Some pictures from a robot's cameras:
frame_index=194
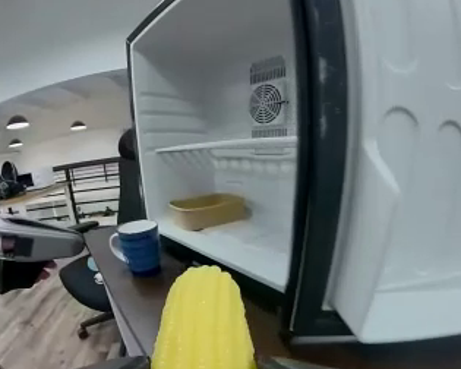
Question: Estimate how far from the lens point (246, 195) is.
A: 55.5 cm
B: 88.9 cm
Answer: A

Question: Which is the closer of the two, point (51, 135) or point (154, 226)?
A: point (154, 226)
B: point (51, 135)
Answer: A

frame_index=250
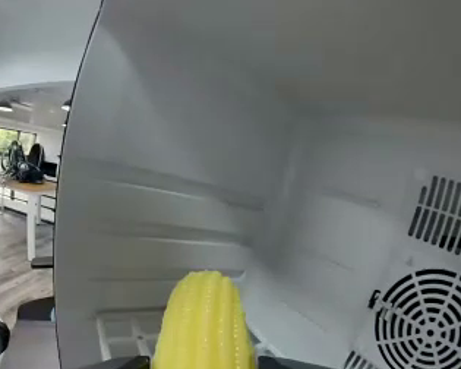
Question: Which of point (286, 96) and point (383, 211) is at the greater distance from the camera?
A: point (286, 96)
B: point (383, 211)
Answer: A

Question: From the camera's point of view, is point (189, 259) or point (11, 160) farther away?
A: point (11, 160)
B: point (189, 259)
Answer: A

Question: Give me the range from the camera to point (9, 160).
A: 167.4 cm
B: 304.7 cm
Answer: A

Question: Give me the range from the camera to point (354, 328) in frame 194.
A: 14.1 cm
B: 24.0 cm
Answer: A

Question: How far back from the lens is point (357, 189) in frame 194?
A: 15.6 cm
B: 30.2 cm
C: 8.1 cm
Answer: A

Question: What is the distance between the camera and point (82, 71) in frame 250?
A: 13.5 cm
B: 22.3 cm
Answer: A

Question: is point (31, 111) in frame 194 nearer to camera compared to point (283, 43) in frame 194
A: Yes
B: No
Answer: B

